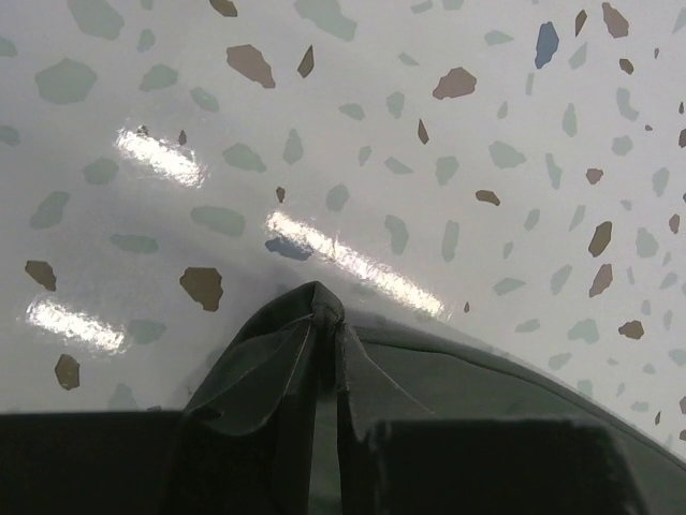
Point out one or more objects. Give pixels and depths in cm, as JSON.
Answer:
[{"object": "t-shirt", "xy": [257, 376], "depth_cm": 9.4}]

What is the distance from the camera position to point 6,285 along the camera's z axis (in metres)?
0.149

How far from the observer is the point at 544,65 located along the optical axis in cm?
19.8

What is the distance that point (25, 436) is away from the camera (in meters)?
0.033

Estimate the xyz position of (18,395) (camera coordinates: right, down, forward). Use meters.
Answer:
(-0.120, 0.051, 0.154)

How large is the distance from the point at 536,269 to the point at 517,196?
39mm

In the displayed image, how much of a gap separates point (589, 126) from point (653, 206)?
63 millimetres

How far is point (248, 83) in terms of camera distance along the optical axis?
163 mm

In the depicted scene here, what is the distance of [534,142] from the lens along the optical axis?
202 mm

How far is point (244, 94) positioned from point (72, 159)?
0.066 metres

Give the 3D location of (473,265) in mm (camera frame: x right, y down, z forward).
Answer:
(63, 4, 201)

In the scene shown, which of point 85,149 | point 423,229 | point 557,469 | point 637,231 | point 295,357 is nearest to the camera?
point 557,469

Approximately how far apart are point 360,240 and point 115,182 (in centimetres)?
9.8

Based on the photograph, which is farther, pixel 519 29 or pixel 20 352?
pixel 519 29

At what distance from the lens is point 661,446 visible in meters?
0.253

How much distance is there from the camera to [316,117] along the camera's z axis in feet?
0.563

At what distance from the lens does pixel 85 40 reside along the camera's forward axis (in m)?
0.146

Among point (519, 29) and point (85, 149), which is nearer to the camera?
point (85, 149)
